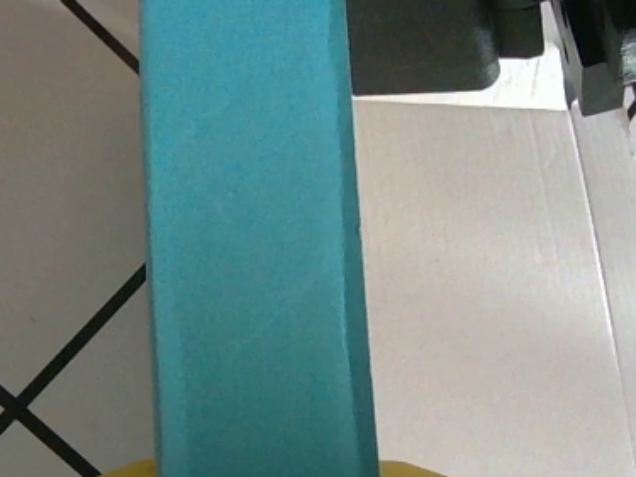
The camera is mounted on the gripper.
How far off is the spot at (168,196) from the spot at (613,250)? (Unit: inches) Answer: 9 inches.
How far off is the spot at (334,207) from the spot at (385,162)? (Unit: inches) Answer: 7 inches.
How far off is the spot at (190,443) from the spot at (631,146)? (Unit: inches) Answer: 10 inches.
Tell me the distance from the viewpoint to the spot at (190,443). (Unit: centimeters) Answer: 7 centimeters.
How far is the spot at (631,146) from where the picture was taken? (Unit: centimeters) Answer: 29 centimeters.
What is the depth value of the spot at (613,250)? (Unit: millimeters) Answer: 271 millimeters.
